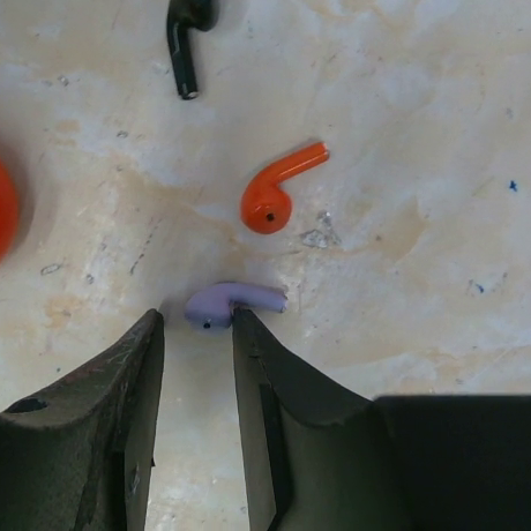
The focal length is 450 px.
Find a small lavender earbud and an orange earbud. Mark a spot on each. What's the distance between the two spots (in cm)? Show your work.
Small lavender earbud: at (209, 306), depth ~ 14.7 cm
Orange earbud: at (266, 207), depth ~ 12.9 cm
Difference across the image ~ 3.4 cm
Depth difference = 14.7 - 12.9 = 1.8 cm
Total distance = sqrt(difference across the image**2 + depth difference**2) = sqrt(3.4**2 + 1.8**2) = 3.8 cm
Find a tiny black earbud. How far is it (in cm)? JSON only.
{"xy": [192, 8], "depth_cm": 11.6}
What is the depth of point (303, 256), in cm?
14.6
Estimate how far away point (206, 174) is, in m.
0.14
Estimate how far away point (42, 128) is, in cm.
13.4
